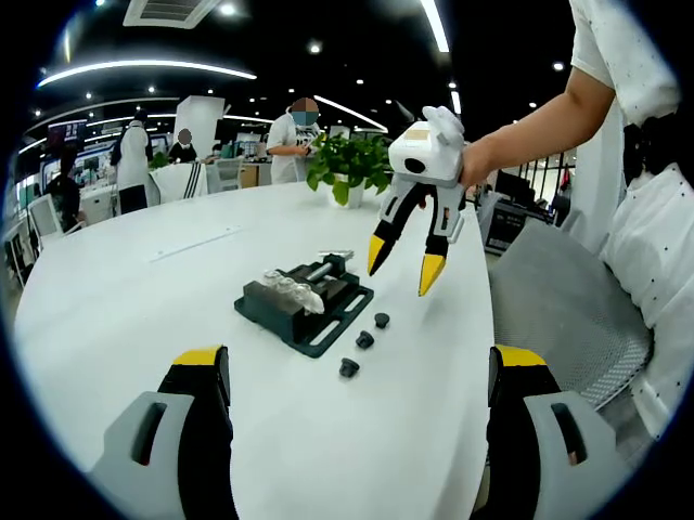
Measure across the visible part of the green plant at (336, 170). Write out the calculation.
Physical size: about 27.7 cm
Opposite edges: (308, 170), (383, 170)
Size in the image = 383 - 308 = 75 px
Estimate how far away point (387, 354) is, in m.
0.238
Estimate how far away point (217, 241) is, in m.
0.477
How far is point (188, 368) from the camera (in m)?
0.068
